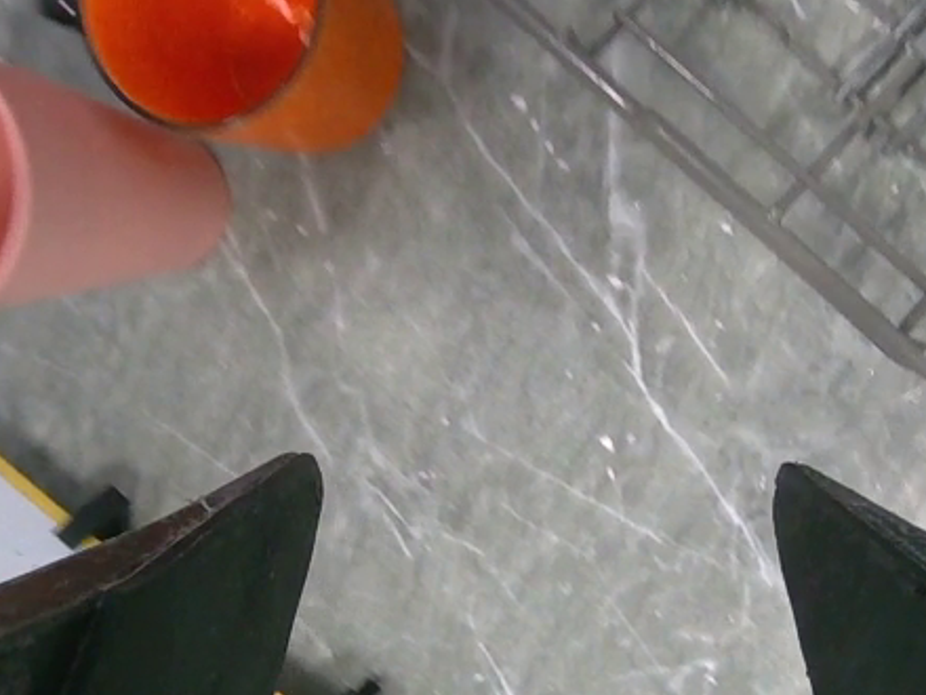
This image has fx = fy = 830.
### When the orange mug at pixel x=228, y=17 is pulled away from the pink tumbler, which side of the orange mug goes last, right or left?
Left.

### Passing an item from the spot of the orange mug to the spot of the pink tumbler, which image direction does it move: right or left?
Left.

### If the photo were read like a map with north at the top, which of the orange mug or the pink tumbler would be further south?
The pink tumbler.

